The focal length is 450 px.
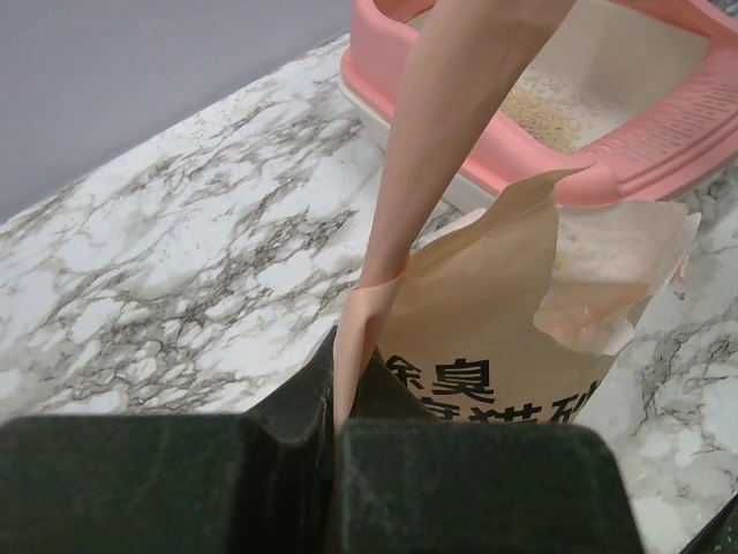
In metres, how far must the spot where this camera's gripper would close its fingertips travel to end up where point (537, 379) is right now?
0.070

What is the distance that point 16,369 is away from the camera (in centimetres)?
44.6

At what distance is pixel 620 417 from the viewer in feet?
1.051

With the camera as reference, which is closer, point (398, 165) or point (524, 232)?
point (398, 165)

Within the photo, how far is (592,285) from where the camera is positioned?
0.182m

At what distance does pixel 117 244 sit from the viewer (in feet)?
1.708

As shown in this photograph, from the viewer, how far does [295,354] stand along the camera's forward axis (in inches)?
15.65

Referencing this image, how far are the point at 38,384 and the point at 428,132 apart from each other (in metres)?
0.503

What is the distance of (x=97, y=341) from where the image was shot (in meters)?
0.447

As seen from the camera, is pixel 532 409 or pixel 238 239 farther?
pixel 238 239

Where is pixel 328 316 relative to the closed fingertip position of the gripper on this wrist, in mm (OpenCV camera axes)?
(-34, 12, 264)

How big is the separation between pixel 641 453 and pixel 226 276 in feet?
1.275

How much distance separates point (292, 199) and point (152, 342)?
0.208 m

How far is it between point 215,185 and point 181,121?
0.165m

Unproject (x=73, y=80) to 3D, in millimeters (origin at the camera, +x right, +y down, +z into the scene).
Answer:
(-368, -249, 550)

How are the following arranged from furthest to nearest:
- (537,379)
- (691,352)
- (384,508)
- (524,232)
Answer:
(691,352)
(537,379)
(524,232)
(384,508)

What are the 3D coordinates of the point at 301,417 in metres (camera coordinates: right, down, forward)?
(-0.012, 0.023, 0.077)

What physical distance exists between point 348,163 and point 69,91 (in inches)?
14.37

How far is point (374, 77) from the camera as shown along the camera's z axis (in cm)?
42.7

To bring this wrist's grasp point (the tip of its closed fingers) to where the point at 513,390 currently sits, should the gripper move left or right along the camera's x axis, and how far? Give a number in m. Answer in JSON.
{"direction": "right", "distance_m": 0.058}

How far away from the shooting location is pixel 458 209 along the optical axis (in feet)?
1.455

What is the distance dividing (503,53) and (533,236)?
69 mm

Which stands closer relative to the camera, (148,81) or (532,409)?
(532,409)

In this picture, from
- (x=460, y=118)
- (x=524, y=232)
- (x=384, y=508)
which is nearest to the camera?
(x=384, y=508)

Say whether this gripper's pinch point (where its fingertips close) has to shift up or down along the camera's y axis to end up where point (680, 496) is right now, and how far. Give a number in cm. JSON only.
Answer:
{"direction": "down", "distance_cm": 11.9}

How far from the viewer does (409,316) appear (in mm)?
141

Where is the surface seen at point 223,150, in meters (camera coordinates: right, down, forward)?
(-0.193, -0.171, 0.582)
